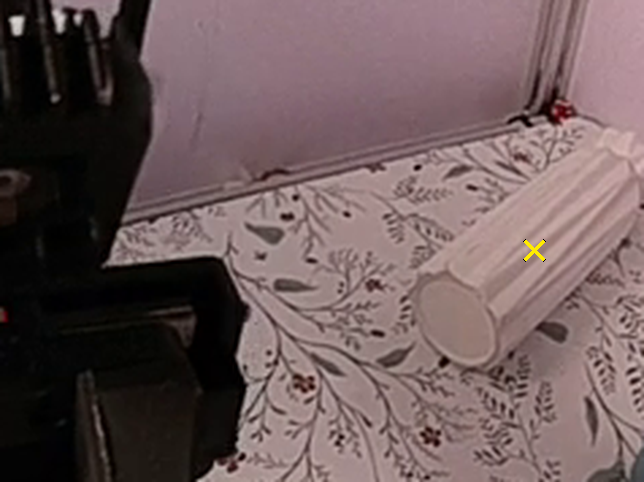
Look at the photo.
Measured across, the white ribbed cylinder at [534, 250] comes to 0.079 meters.
